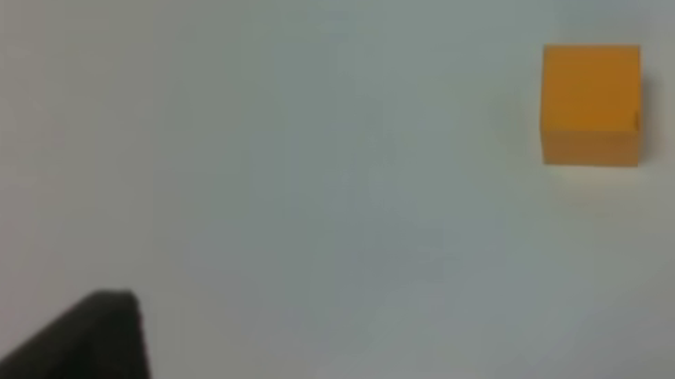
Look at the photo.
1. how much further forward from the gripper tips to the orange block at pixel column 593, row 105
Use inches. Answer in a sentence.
The approach depth from the fingertips to the orange block at pixel column 593, row 105 is about 8.1 in.
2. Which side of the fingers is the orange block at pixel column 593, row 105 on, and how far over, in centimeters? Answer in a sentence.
The lateral shift required before the jaws line up with the orange block at pixel column 593, row 105 is 6.6 cm to the right.
